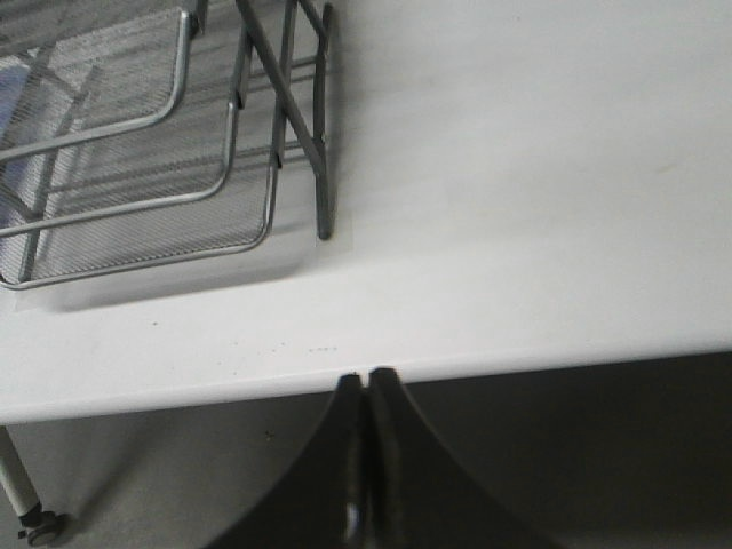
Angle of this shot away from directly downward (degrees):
32°
